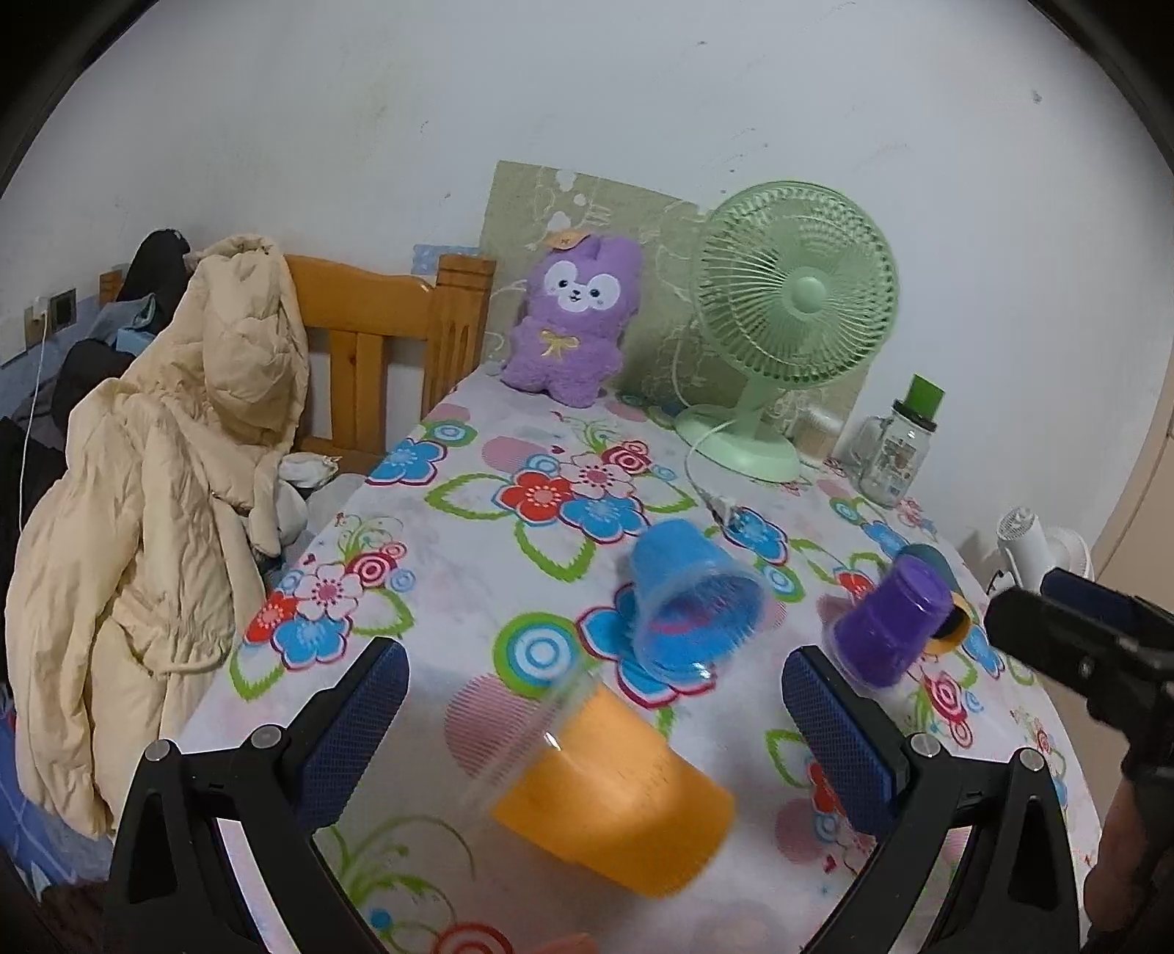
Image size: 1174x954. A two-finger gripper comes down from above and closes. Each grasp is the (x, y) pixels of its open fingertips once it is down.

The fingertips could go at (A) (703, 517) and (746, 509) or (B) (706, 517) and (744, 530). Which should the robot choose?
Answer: A

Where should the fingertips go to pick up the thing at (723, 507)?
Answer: [[706, 505], [743, 517]]

